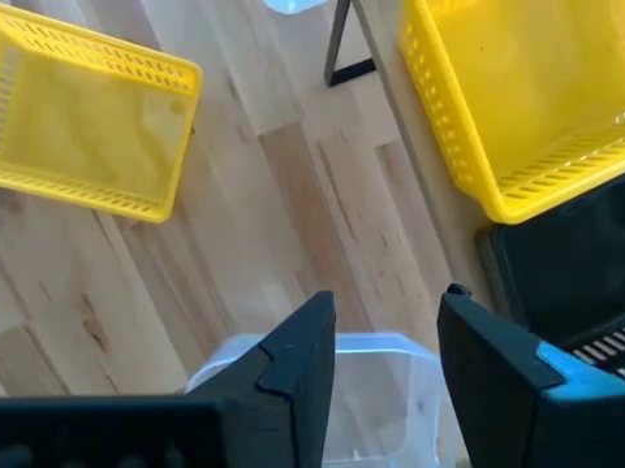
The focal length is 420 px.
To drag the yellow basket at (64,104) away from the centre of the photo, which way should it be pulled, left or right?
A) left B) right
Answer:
A) left
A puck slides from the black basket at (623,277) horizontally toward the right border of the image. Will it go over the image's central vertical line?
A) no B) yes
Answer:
A) no
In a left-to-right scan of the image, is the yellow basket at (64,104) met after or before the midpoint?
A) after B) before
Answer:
B) before
